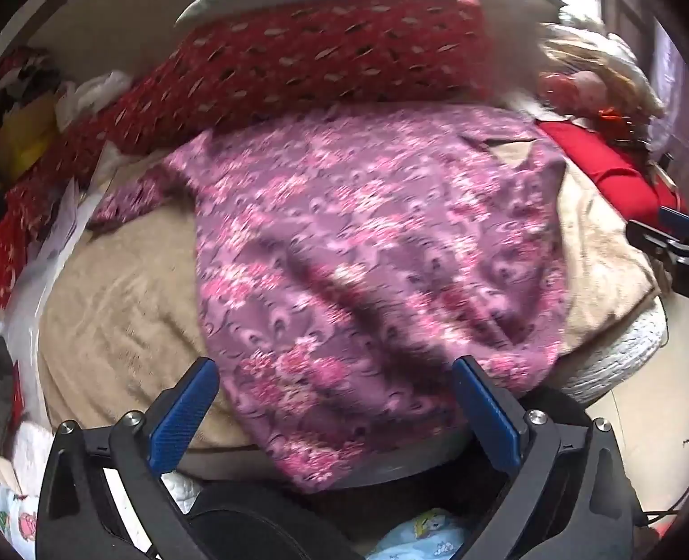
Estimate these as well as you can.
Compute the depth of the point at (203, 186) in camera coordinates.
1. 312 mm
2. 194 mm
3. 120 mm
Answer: 1.
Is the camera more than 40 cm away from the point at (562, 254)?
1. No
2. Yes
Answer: 1.
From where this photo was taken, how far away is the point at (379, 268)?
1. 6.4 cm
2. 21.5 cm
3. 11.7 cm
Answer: 2.
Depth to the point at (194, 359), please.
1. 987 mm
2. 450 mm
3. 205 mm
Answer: 3.
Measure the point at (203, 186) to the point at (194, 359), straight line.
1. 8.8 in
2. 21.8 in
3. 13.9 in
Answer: 1.
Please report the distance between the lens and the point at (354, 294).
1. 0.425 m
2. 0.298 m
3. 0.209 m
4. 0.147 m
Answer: 3.
